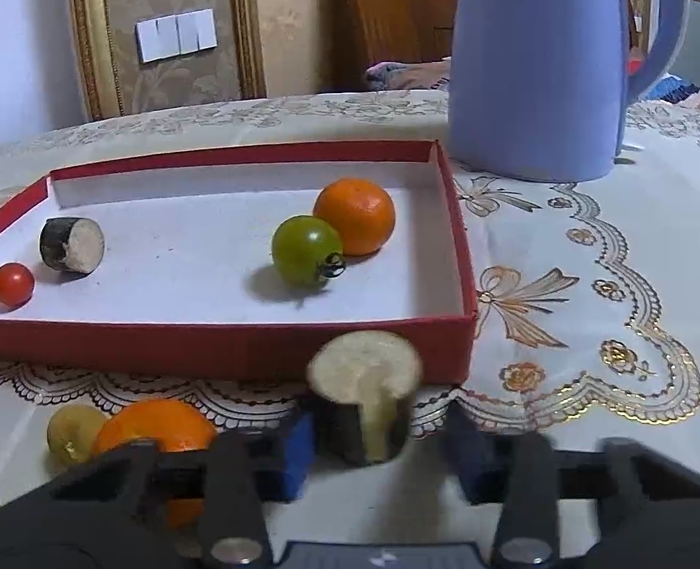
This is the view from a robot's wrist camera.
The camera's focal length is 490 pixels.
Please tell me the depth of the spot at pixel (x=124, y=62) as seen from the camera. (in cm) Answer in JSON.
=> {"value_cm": 87.8}
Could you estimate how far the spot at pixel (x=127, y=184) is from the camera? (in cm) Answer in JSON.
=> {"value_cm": 35.6}
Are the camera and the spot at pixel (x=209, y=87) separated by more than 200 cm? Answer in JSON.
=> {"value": false}
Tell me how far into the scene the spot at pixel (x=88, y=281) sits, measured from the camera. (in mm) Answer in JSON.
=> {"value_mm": 273}
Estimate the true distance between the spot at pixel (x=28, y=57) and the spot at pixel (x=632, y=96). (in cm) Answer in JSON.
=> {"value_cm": 108.8}
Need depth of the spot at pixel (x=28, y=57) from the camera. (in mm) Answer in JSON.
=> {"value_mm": 807}
